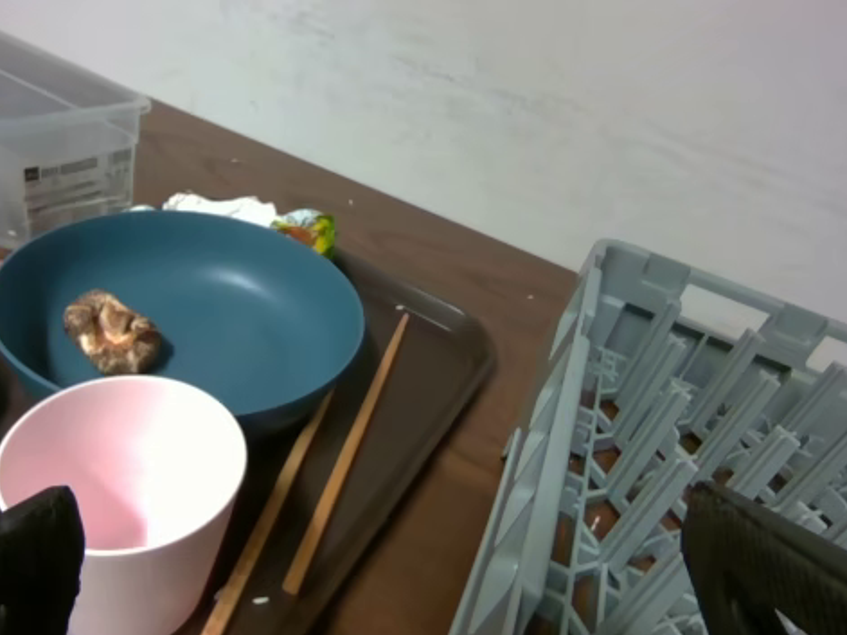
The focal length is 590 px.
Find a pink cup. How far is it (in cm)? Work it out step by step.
Pixel: (124, 486)
Edges: (75, 386), (195, 608)
Size in the image = √((195 − 75)² + (608 − 386)²) = 252 px
Actual size ≈ 9.6 cm
Depth = focal length × actual size ÷ size in the image = 590 × 9.6 ÷ 252 = 22.5 cm
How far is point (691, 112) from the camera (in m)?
0.506
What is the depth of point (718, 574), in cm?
8.1
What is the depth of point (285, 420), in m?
0.288
